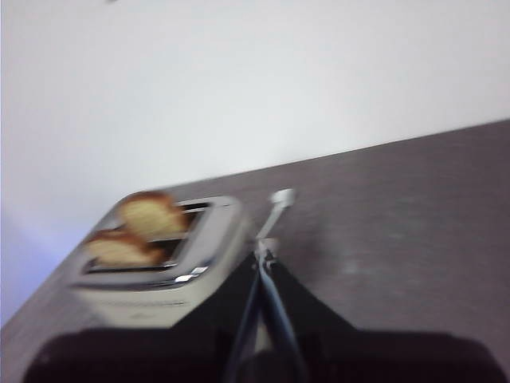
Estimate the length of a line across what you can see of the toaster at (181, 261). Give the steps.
True span ~ 23.9 cm
Edge pixels: (83, 299), (253, 234)
Apparent span = sqrt((253 - 83)**2 + (299 - 234)**2) = 182 px
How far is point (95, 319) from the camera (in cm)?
69.0
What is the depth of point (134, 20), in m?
0.774
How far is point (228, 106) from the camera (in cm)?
84.1
